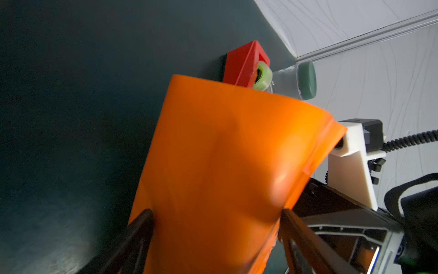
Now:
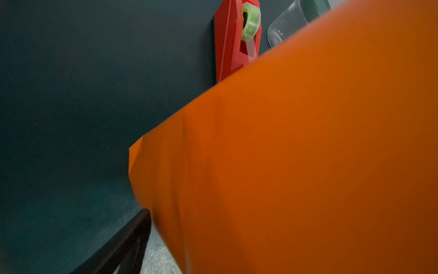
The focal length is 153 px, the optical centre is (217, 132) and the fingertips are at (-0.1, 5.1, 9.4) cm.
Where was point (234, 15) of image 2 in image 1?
[249, 69]
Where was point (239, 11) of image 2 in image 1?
[255, 67]
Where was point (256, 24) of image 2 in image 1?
[267, 83]
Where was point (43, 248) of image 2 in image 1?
out of view
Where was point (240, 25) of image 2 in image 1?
[253, 79]
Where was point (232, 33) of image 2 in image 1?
[243, 83]
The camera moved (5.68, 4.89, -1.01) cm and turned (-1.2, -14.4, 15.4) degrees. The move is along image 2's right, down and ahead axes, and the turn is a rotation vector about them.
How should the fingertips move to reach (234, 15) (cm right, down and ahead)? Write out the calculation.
In image 1: (249, 69)
Lens distortion: small
Without the rotation = (249, 69) rotated by (1.2, 14.4, -15.4) degrees = (272, 48)
Shift in x = 272 - 234 = 38 px
Pixels from centre = 272 - 217 = 55 px
Depth = (focal length * move right - pixels from centre * move ahead) / shift = (153 * 5.68 - 55 * (-1.01)) / 38 = (869.04 - (-55.55)) / 38 = 924.59 / 38 = 24.3 cm
Right of the camera ≈ 2.7 cm
Down from the camera ≈ -17.3 cm
From the fingertips = (right, down, depth) - fingertips = (2.7, -17.3, 24.3) - (-0.1, 5.1, 9.4) = (2.8, -22.4, 14.9) cm
If I closed now, would that point be between the fingertips? no
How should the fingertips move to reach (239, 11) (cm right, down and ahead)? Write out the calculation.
In image 1: (255, 67)
Lens distortion: small
Without the rotation = (255, 67) rotated by (1.2, 14.4, -15.4) degrees = (278, 43)
Shift in x = 278 - 239 = 39 px
Pixels from centre = 278 - 217 = 61 px
Depth = (focal length * move right - pixels from centre * move ahead) / shift = (153 * 5.68 - 61 * (-1.01)) / 39 = (869.04 - (-61.61)) / 39 = 930.65 / 39 = 23.9 cm
Right of the camera ≈ 3.5 cm
Down from the camera ≈ -17.6 cm
From the fingertips = (right, down, depth) - fingertips = (3.5, -17.6, 23.9) - (-0.1, 5.1, 9.4) = (3.6, -22.7, 14.5) cm
If I closed now, would that point be between the fingertips? no
